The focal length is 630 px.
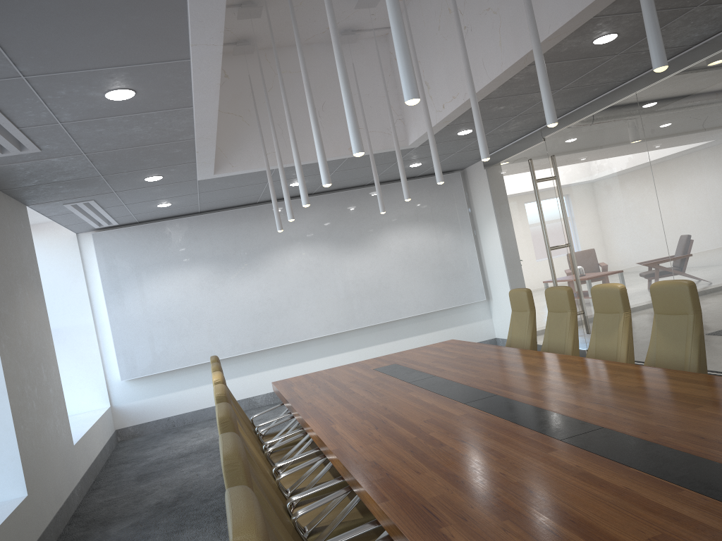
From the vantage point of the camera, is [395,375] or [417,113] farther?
[417,113]

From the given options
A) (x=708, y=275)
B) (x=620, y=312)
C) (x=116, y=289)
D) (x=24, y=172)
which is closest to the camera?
(x=620, y=312)

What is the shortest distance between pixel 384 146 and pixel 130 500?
5.26 metres

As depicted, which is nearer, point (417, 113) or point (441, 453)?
point (441, 453)

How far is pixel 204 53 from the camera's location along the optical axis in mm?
3949

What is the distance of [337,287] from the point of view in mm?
11129

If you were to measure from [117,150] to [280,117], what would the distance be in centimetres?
264

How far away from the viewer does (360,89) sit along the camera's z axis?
8.29m

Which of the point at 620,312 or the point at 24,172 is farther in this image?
the point at 24,172

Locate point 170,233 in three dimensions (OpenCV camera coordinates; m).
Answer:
(-3.20, -0.62, 10.48)

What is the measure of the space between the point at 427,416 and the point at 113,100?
315 centimetres

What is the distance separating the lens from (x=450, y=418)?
4.05m

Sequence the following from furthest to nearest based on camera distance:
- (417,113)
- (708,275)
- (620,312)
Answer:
(417,113) > (708,275) > (620,312)

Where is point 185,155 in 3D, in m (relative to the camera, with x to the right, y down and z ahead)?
(-1.83, -1.20, 6.53)

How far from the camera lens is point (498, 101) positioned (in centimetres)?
693

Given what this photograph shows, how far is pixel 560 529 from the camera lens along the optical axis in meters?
2.22

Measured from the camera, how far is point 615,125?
7.63 meters

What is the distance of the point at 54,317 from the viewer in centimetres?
1013

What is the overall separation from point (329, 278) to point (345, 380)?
484cm

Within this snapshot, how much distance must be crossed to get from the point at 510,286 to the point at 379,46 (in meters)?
4.85

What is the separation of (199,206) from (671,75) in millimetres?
6866

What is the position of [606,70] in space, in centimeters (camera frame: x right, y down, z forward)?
(256, -209, 651)

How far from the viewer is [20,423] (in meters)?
5.63
